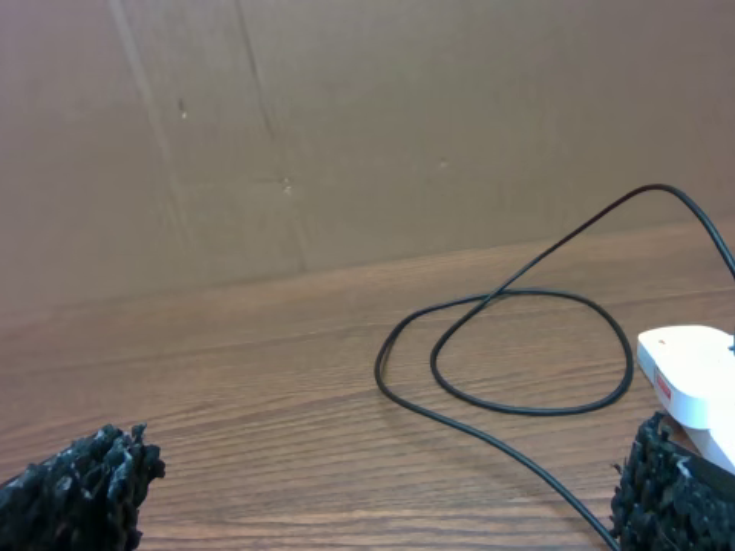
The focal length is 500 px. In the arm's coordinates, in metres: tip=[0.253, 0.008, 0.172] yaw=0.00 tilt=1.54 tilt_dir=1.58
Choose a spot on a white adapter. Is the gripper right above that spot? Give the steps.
White adapter: pixel (731, 397)
Where the gripper would land: below the picture
Gap right in the picture ≈ 0.167 m
Gap up in the picture ≈ 0.146 m
Picture right, in the arm's axes = (cos(yaw), sin(yaw)) = (cos(0.00), sin(0.00)) = (1.000, 0.000)
Picture up, in the arm's axes = (-sin(yaw), cos(yaw)) = (0.000, 1.000)
Move = gap right × picture right + gap up × picture up = 0.167 × (1.000, 0.000) + 0.146 × (0.000, 1.000) = (0.167, 0.146) m
Goal = tip + move = (0.253, 0.008) + (0.167, 0.146) = (0.420, 0.154) m
Length of the move = √(0.167² + 0.146²) = 0.222 m
Lined up (within 0.02 m)? 0.222 ≥ 0.02, so no
